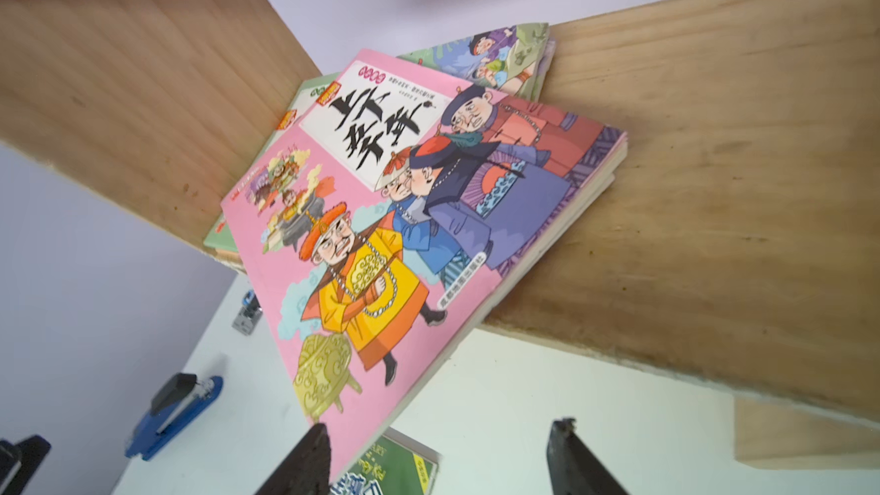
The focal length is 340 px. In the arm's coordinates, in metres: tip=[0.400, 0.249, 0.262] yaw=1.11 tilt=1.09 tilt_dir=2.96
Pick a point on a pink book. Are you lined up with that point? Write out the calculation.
Pink book: pixel (379, 229)
Spot straight below the gripper: (486, 451)
Error right in the picture ≈ -0.040 m
Error up in the picture ≈ 0.090 m
Picture right, in the arm's axes = (cos(yaw), sin(yaw)) = (cos(1.11), sin(1.11)) = (0.445, 0.896)
Picture up, in the arm's axes = (-sin(yaw), cos(yaw)) = (-0.896, 0.445)
Move = error right × picture right + error up × picture up = -0.040 × (0.445, 0.896) + 0.090 × (-0.896, 0.445) = (-0.098, 0.004) m
Target = tip + move = (0.400, 0.249) + (-0.098, 0.004) = (0.302, 0.253) m
Distance to move = √((-0.098)² + 0.004²) = 0.098 m
Lined up (within 0.02 m)? 0.098 ≥ 0.02, so no
